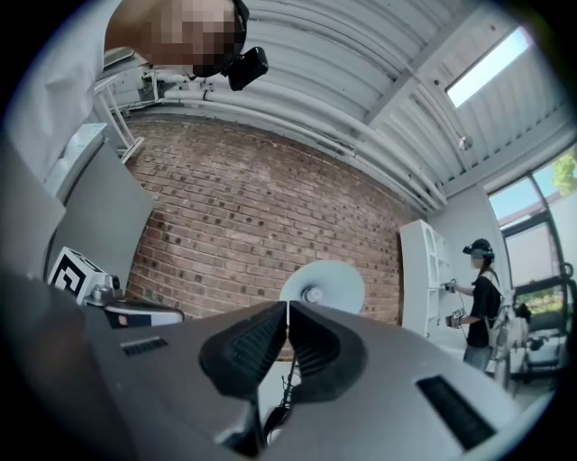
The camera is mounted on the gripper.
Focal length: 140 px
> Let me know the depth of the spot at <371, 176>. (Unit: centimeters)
145.3 centimeters
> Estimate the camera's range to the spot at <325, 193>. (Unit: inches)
43.6 inches
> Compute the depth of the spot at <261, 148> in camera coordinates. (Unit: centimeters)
105.0 centimeters
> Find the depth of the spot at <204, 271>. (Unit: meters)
0.671 meters
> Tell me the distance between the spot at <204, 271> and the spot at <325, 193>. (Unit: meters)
1.052 meters
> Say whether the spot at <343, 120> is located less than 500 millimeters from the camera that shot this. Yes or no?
No
